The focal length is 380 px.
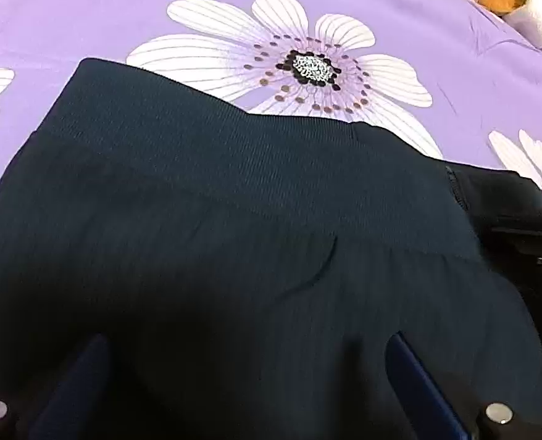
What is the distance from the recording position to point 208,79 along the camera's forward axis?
21.7cm

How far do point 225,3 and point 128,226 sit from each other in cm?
24.1

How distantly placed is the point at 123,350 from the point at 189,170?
0.078m

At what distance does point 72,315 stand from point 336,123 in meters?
0.162

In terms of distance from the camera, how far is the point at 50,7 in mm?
213

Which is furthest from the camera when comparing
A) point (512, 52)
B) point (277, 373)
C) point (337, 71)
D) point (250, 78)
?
point (512, 52)

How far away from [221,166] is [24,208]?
83 mm

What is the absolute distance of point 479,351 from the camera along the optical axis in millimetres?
155

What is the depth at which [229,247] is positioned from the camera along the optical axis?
0.466 ft

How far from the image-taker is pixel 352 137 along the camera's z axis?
20.1 centimetres

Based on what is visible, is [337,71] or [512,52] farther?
[512,52]

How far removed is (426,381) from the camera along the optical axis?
90 millimetres

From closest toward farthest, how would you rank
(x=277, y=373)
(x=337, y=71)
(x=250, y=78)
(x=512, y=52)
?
(x=277, y=373) → (x=250, y=78) → (x=337, y=71) → (x=512, y=52)

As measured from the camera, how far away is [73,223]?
0.124 meters

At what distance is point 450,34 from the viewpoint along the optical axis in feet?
1.387

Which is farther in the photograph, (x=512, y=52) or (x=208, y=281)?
(x=512, y=52)

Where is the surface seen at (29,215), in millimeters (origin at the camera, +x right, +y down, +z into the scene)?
(-88, -2, 119)

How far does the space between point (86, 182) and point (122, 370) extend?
2.86 inches

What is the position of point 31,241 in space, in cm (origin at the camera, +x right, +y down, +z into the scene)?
(-8.4, 0.7, 11.5)

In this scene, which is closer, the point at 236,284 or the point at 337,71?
the point at 236,284

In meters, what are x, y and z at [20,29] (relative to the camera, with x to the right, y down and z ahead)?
(-0.166, -0.131, 0.192)

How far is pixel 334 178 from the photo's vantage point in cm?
17.9

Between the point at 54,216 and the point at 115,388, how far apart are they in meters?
0.065
